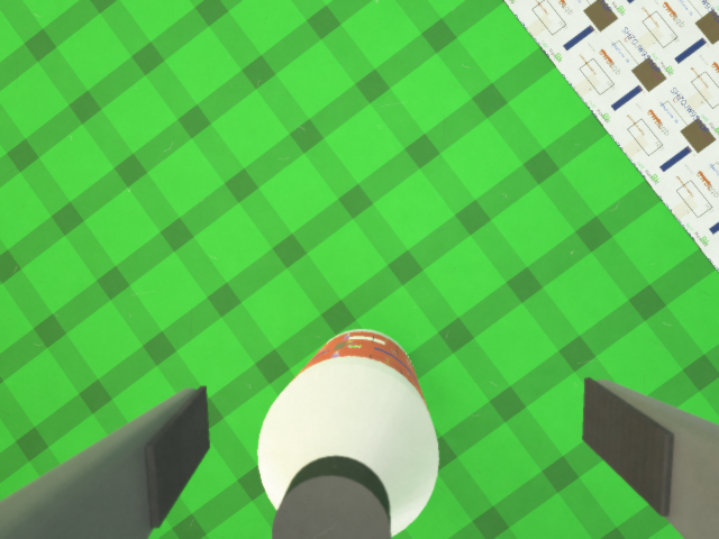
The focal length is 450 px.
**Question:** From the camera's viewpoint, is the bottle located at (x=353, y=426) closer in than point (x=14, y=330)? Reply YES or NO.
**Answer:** YES

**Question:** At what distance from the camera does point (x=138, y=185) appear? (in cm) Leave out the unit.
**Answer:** 29.2

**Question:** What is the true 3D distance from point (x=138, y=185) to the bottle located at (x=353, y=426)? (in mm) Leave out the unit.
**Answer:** 233

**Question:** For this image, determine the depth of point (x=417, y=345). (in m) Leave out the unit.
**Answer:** 0.280

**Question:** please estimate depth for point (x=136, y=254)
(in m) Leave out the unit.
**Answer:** 0.291

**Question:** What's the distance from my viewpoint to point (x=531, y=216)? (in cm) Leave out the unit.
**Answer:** 27.8

